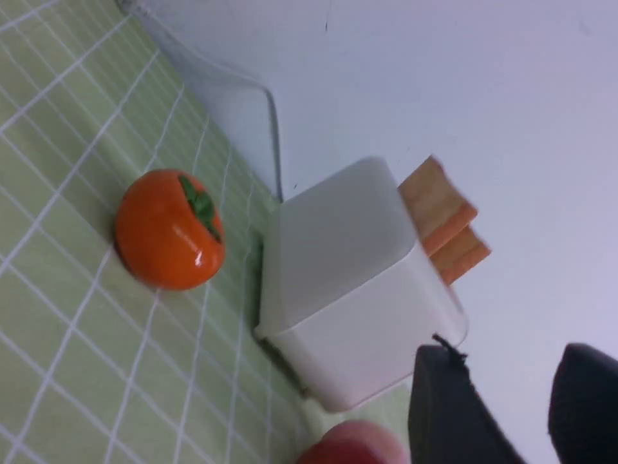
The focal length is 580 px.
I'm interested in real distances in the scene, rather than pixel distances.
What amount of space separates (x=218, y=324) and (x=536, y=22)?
0.54m

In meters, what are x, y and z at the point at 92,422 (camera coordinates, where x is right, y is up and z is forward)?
(-0.112, -0.099, 0.296)

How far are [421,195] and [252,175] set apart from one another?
0.31m

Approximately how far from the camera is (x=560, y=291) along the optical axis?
2.909 feet

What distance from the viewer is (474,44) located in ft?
2.41

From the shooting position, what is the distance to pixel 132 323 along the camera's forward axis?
14.83 inches

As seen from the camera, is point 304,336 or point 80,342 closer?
point 80,342

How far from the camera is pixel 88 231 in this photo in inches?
15.08

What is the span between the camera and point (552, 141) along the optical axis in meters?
0.79

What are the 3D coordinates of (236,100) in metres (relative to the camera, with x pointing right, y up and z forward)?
(-0.095, 0.173, 0.760)

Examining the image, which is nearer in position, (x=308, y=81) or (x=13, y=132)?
(x=13, y=132)

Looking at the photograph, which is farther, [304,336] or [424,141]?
[424,141]

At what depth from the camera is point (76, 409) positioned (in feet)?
0.95

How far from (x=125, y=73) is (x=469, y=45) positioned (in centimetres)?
41.7

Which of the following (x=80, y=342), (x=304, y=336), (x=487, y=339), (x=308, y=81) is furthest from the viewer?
(x=487, y=339)

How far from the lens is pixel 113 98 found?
54.0 cm

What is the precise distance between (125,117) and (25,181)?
20.6cm

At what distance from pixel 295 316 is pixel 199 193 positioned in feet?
0.49

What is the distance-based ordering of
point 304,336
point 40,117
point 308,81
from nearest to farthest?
point 40,117 → point 304,336 → point 308,81

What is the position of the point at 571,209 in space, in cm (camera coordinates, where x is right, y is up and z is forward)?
(36.4, 3.2, 83.0)

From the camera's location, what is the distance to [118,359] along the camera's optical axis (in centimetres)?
34.3

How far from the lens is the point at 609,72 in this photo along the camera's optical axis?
0.75m

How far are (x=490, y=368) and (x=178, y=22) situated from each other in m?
0.70
